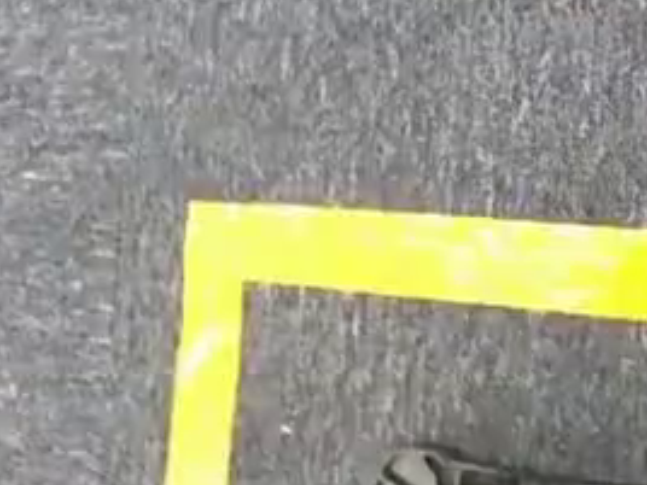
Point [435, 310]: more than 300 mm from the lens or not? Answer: Yes
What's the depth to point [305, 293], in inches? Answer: 30 in
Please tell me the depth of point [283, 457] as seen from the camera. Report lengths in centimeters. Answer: 78 cm
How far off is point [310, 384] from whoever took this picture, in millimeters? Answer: 766 mm
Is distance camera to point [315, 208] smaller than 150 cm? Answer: Yes
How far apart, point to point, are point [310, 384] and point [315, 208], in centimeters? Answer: 12 cm
